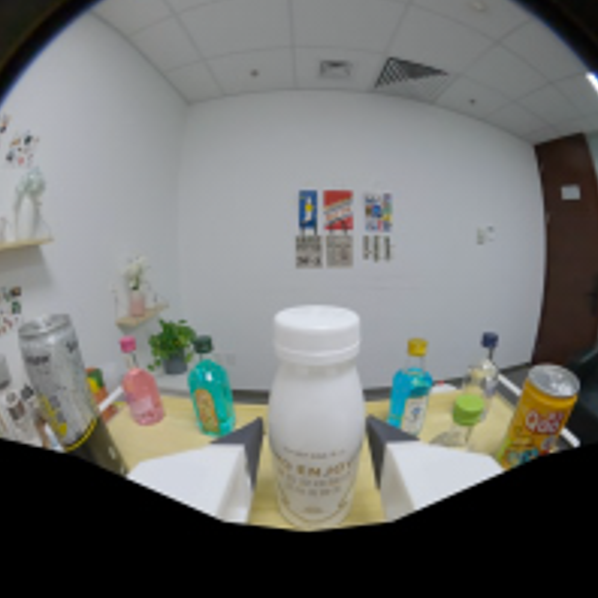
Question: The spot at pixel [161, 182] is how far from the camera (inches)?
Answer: 60.6

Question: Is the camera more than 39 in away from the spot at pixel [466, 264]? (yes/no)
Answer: Yes.

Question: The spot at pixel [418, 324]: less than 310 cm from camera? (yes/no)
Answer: Yes.

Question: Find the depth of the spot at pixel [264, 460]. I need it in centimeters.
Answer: 20.2

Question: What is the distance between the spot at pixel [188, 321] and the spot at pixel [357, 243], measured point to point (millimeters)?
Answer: 1467

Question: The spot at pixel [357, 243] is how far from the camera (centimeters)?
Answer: 187.5

